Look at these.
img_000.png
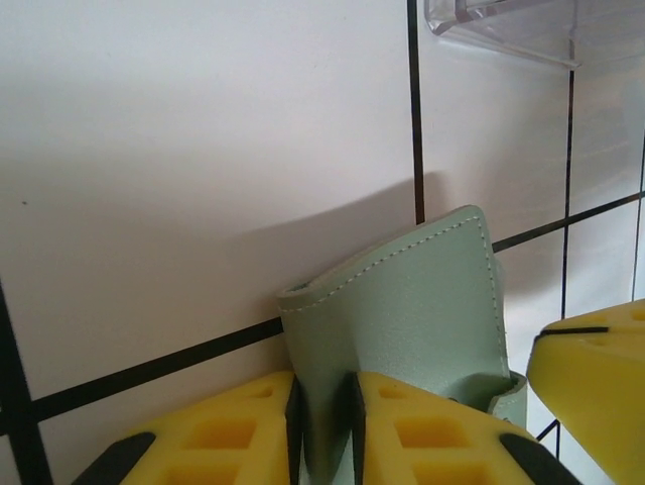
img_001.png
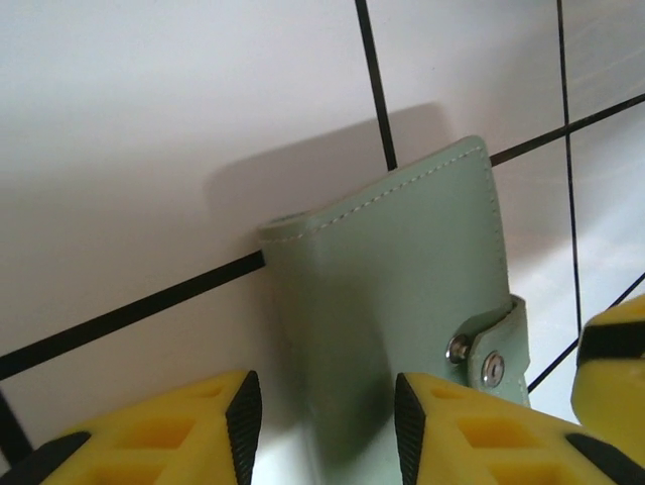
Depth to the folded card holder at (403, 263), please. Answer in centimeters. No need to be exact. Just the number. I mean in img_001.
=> 9
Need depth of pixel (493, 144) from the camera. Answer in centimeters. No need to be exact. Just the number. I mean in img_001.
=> 14
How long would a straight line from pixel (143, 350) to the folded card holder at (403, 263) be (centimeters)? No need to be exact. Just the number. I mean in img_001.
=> 6
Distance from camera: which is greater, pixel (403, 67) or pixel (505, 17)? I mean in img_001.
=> pixel (505, 17)
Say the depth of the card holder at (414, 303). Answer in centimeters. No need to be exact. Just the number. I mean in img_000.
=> 10
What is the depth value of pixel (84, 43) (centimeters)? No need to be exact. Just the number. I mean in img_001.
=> 7
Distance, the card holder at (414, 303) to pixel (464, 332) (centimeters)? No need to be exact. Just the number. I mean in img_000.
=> 2
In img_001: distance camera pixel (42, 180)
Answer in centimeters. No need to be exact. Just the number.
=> 7
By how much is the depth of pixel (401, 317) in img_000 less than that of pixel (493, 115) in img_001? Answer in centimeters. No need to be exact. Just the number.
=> 4
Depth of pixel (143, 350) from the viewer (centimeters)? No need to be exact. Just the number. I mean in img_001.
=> 8
